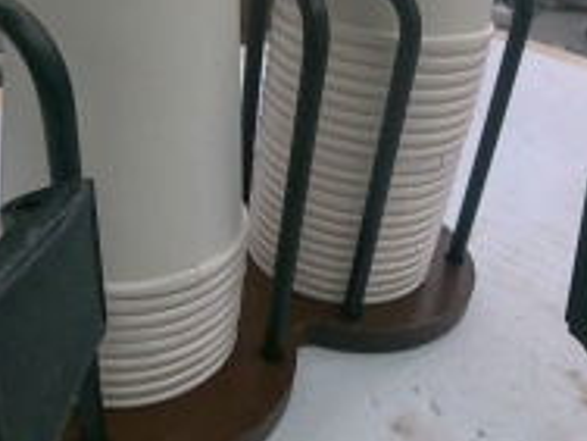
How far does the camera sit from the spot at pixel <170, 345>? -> 7.5 inches
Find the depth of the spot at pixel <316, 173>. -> 9.0 inches
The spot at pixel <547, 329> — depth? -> 10.8 inches
